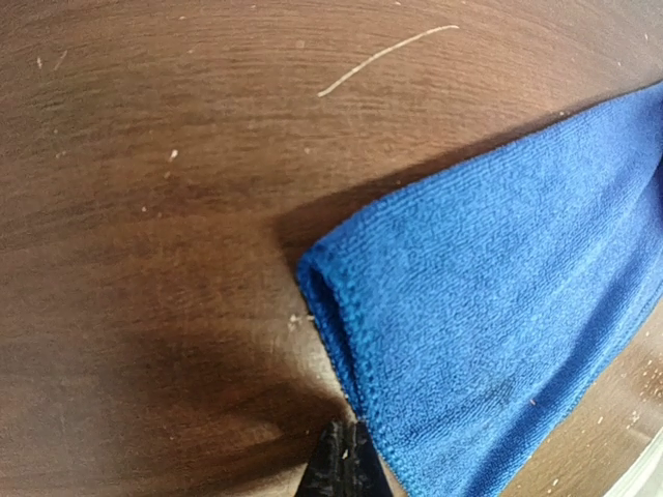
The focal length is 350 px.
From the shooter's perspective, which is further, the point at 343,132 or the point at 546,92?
the point at 546,92

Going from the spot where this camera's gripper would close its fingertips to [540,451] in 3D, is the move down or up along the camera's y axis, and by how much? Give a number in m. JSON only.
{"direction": "down", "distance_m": 0.049}

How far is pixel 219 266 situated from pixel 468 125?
0.081m

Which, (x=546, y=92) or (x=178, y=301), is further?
(x=546, y=92)

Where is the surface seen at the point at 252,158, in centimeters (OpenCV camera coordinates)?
(-2.0, -2.3, 7.6)

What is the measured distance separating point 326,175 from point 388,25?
48 mm

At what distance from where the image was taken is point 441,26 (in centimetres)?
8.8

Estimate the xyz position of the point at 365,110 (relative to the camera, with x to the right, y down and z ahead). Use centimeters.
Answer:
(0.6, -3.8, 8.4)

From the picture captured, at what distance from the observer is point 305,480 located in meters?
0.064

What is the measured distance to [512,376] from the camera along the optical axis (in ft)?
0.367

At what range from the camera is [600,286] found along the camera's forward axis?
130 mm

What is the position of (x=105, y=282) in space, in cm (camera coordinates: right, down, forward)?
(-5.4, 0.5, 6.8)

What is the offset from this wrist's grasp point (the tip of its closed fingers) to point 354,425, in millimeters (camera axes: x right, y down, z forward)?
(3, -7, -3)

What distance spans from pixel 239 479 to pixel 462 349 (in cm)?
7.9

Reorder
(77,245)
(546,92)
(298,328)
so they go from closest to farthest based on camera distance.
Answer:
(77,245), (298,328), (546,92)

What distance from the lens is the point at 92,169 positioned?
0.207ft

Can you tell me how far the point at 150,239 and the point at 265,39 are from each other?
5.5cm

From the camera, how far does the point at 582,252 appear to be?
113mm

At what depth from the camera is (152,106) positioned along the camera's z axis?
66mm

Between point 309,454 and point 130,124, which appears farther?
point 309,454

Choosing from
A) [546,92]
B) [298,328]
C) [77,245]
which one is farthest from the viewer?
[546,92]

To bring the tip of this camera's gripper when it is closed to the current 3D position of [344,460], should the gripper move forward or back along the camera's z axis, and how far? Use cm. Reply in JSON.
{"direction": "back", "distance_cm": 1.8}

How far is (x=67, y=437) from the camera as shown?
6.7 cm

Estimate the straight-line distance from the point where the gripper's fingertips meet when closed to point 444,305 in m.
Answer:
0.049

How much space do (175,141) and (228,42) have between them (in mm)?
27

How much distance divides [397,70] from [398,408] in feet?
0.315

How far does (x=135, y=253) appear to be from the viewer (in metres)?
0.070
